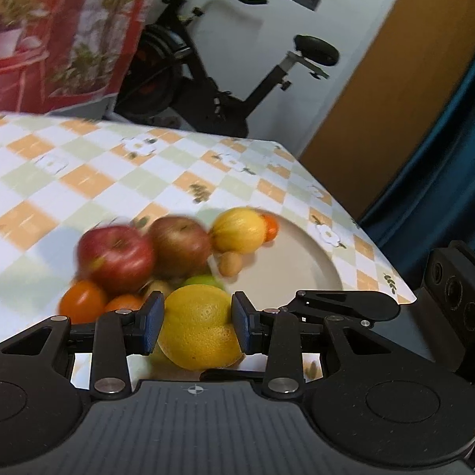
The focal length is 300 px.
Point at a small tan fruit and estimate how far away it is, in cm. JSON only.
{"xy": [229, 266], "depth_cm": 30.6}
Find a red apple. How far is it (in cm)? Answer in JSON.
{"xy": [115, 257], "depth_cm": 21.8}
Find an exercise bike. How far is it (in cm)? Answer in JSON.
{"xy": [157, 84], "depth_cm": 131.6}
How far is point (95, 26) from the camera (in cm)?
86.4
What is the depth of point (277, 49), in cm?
125.7
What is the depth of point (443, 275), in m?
0.147
